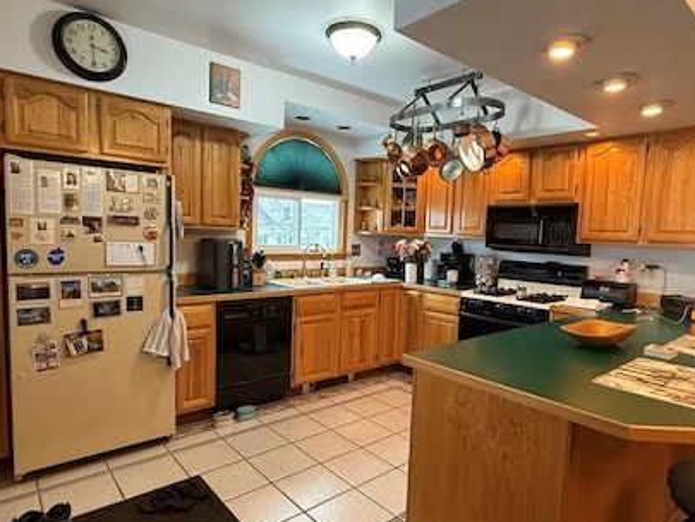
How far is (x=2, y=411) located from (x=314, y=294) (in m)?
2.06

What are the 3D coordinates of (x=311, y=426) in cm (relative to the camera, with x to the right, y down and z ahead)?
(-24, 118, 319)

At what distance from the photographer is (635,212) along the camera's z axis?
3036mm

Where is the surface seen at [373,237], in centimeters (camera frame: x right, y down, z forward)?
(30, -25, 497)

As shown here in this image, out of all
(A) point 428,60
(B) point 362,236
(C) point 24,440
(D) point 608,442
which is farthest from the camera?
(B) point 362,236

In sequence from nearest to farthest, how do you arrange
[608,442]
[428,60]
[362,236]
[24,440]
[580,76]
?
[608,442] < [580,76] < [24,440] < [428,60] < [362,236]

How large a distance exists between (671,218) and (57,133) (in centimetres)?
378

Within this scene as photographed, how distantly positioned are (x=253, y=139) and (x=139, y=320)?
1.96 metres

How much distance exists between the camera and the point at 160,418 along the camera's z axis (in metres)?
2.88

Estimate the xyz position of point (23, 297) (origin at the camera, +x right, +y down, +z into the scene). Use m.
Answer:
(-1.65, 0.19, 2.40)

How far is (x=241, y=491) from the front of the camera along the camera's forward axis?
2.40 meters

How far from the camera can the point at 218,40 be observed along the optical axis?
2.87 m

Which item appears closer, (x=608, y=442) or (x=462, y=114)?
(x=608, y=442)

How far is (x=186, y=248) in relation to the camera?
3683 millimetres

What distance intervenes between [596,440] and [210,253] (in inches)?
114

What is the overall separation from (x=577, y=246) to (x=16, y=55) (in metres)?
3.81

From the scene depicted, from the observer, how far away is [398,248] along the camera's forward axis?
441 cm

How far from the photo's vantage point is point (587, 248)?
3.50m

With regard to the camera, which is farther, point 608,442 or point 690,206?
point 690,206

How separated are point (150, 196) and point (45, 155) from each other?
0.53 metres

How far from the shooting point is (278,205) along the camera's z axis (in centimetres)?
429

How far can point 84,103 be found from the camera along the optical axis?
2.65 metres
